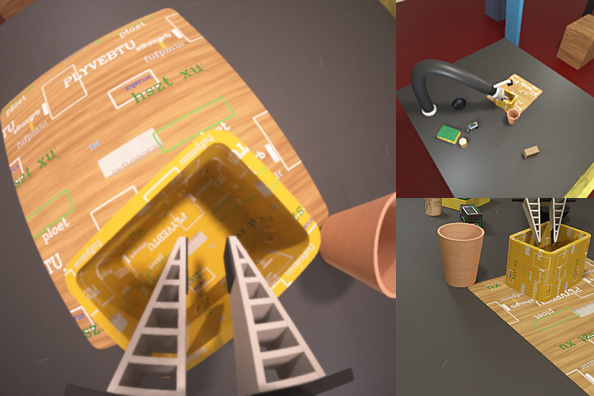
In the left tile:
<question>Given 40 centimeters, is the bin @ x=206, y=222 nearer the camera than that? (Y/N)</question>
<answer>Y</answer>
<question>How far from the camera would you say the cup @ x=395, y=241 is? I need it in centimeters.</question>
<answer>Maybe 13.7 centimeters.</answer>
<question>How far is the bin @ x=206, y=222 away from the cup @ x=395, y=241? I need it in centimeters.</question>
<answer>approx 16.9 centimeters</answer>
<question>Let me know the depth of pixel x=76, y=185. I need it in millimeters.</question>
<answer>Around 189 millimeters.</answer>
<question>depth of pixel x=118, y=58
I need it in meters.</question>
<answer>I'd estimate 0.206 meters.</answer>
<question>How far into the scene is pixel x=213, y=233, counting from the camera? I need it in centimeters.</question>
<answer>Pixel x=213, y=233 sits about 18.4 centimeters away.</answer>
